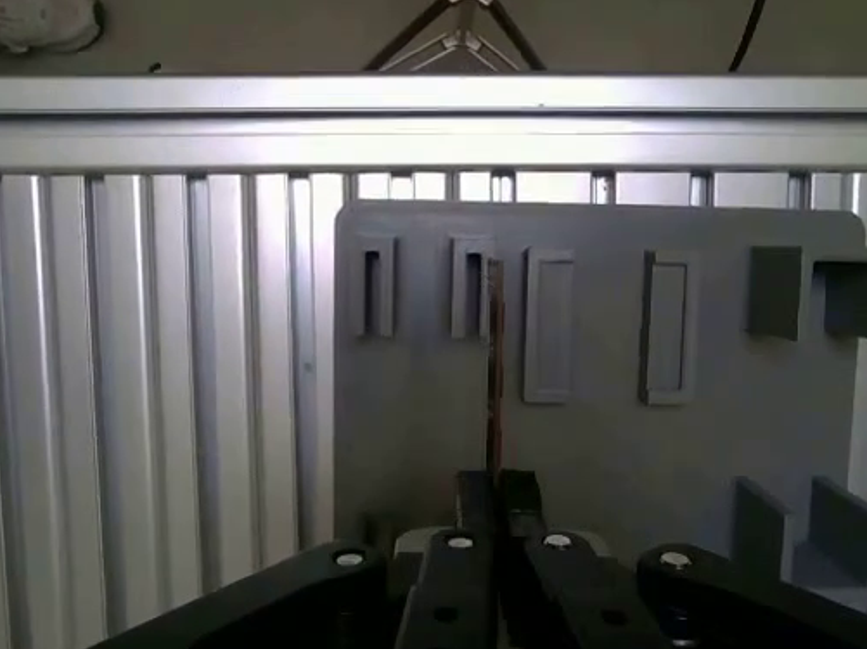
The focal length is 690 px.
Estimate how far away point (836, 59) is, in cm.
102.2
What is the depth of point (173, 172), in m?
0.265
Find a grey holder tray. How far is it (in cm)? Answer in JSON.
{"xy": [682, 340], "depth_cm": 25.9}
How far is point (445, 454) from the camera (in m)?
0.268
